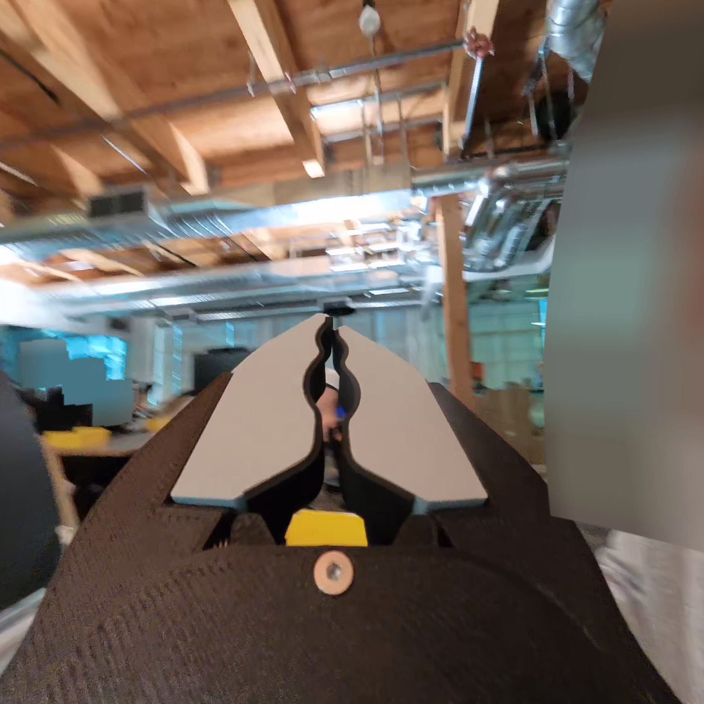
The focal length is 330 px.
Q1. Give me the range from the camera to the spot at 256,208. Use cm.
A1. 278.0 cm

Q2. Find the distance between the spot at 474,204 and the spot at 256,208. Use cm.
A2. 180.9 cm

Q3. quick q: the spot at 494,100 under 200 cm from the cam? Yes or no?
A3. no

